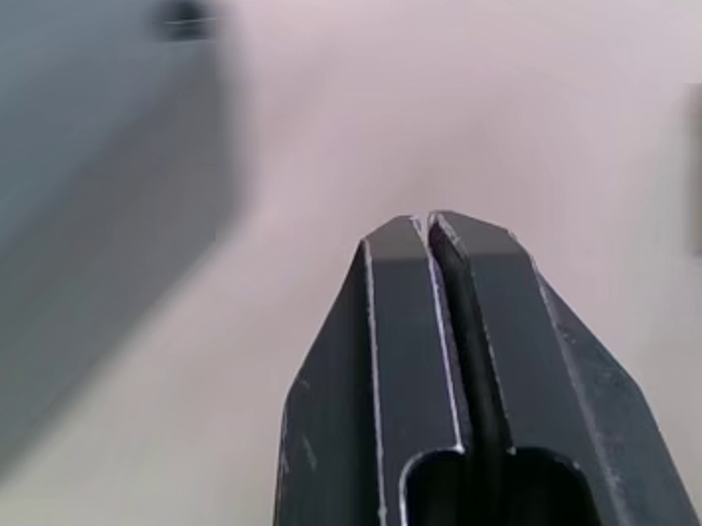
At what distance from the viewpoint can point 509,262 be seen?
0.253ft

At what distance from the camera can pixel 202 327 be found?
13.8 centimetres

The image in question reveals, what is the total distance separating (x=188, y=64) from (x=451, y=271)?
1.80 inches

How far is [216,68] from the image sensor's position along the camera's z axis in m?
0.11

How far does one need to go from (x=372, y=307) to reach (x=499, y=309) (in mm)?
12

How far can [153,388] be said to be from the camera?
0.439 feet

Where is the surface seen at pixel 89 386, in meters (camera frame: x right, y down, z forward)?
(-0.045, 0.021, 0.134)

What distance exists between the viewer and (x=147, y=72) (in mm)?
96

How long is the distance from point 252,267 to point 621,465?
9.0cm

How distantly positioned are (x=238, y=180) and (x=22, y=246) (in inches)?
1.95

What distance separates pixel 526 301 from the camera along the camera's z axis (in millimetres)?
73

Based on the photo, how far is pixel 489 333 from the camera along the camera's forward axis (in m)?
0.07

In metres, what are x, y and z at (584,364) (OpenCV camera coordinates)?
(0.021, 0.009, 0.069)

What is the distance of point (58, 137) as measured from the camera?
0.09 meters

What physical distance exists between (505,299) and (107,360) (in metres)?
0.09

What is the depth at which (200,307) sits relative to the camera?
140 millimetres

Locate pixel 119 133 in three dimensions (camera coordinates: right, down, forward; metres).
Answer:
(-0.029, -0.016, 0.094)
